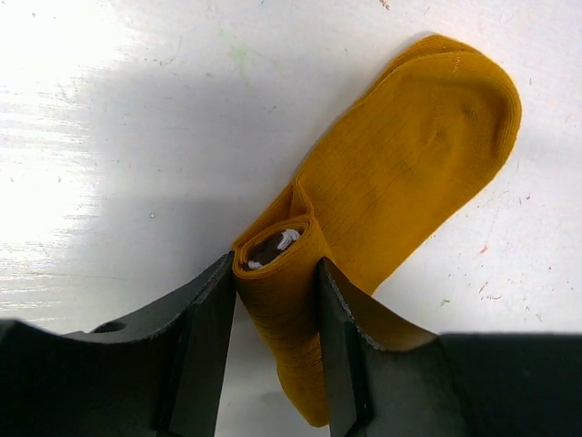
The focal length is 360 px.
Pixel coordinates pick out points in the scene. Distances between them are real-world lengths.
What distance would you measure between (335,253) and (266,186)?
47mm

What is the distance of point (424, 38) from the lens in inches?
6.01

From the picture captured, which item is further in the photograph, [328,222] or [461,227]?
[461,227]

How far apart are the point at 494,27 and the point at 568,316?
23.1 cm

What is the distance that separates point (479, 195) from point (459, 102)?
5.9 centimetres

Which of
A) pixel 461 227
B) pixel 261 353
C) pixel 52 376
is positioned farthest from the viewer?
pixel 461 227

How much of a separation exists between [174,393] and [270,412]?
136 millimetres

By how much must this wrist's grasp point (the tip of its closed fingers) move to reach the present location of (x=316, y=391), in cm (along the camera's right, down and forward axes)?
(1.8, 5.8, 0.8)

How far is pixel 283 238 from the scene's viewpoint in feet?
0.465

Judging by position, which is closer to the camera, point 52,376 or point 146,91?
point 52,376

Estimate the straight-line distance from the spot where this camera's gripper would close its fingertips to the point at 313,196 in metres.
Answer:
0.033

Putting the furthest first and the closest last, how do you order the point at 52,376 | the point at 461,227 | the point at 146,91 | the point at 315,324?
the point at 461,227 > the point at 315,324 > the point at 146,91 > the point at 52,376

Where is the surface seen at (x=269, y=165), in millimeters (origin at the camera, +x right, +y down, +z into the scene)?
(-8, -23, 146)

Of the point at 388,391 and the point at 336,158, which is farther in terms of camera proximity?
the point at 336,158

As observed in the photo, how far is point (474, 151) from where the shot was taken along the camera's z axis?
17.4 cm

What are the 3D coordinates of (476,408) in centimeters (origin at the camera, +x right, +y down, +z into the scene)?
(1.6, 1.6, 3.0)

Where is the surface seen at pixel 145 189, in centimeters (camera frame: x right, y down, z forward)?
(-5.3, -1.1, 13.1)

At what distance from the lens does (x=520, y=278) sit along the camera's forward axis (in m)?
0.235

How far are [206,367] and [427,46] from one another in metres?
0.152

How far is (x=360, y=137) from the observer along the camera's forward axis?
15.4cm

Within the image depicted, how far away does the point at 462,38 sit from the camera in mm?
161

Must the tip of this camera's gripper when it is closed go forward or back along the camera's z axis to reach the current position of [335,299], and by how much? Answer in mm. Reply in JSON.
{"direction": "back", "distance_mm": 53}

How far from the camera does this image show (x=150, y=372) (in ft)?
0.199

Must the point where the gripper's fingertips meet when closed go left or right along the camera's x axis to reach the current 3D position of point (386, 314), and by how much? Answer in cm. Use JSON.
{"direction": "right", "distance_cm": 2.9}

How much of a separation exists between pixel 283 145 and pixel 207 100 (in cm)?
3.4

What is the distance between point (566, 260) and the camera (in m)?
0.248

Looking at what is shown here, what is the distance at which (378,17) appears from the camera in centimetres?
14.3
